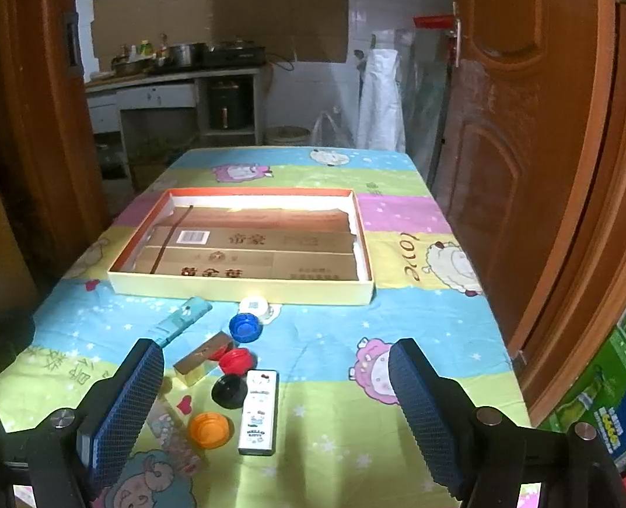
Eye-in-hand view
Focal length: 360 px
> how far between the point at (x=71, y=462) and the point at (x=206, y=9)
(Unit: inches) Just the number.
99.2
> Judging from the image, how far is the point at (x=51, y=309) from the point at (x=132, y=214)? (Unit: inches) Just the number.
9.4
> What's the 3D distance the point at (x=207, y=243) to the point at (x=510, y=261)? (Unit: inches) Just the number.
27.4
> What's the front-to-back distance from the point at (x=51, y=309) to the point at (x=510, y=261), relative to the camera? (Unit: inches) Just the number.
17.1
